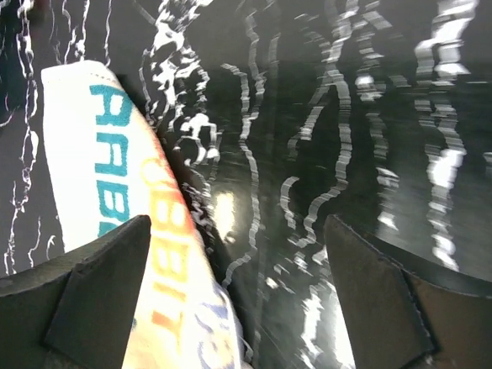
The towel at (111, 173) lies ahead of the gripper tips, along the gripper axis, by 11 centimeters.
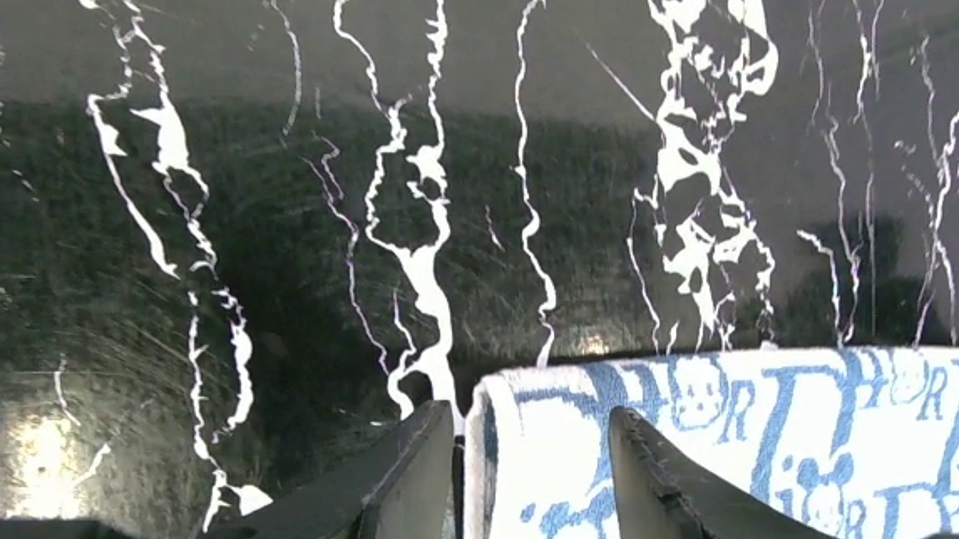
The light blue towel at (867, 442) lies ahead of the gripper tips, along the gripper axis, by 6 centimeters.
